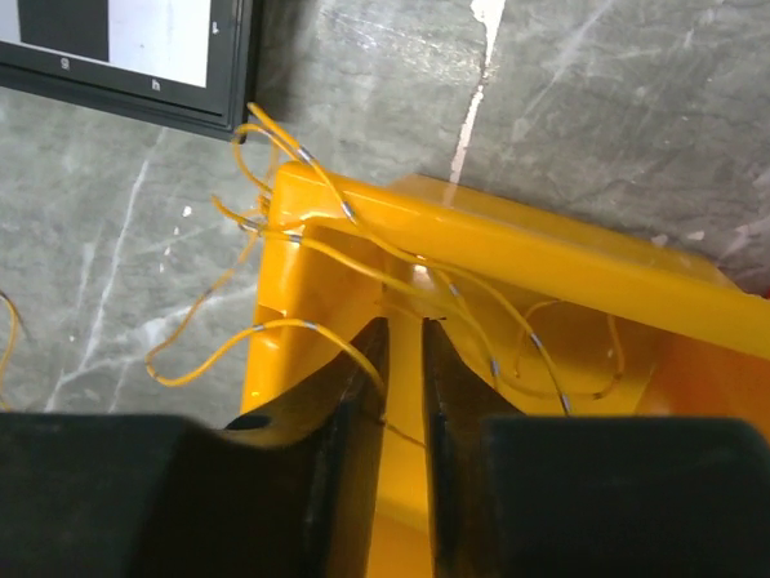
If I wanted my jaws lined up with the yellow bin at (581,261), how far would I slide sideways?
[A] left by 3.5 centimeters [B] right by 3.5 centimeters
B
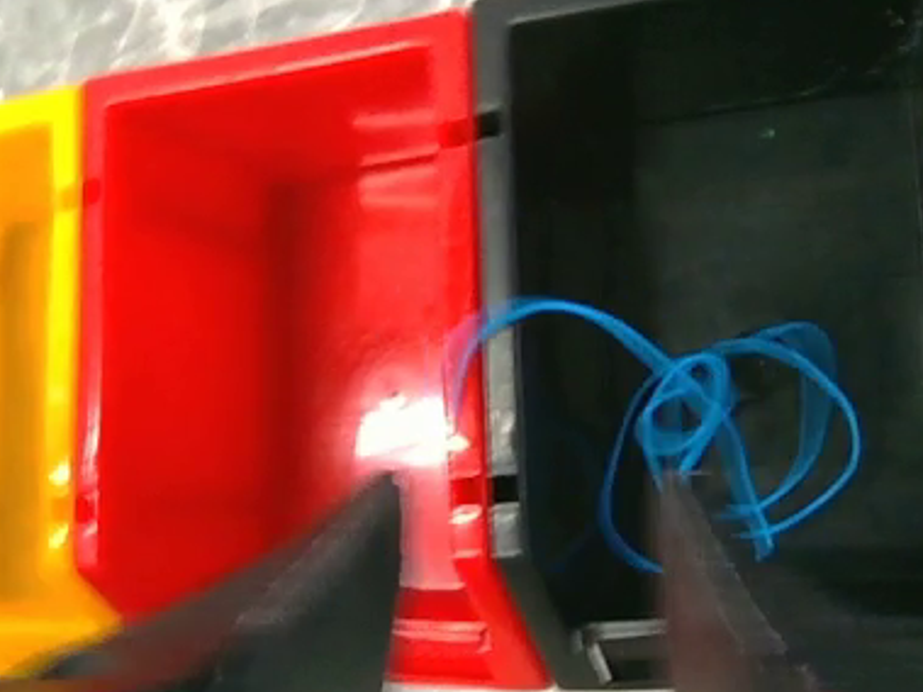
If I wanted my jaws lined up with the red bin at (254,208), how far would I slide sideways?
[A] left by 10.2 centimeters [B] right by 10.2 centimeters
A
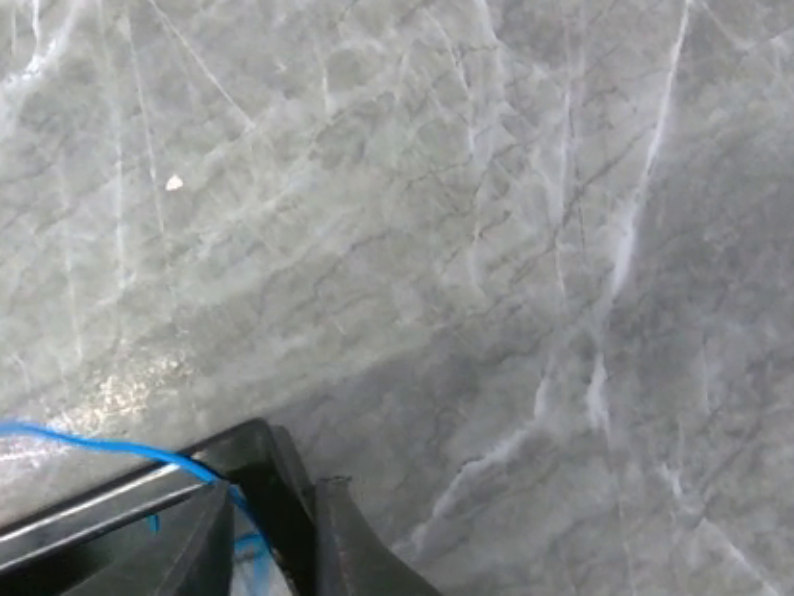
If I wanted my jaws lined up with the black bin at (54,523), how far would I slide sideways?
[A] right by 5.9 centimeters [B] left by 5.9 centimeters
B
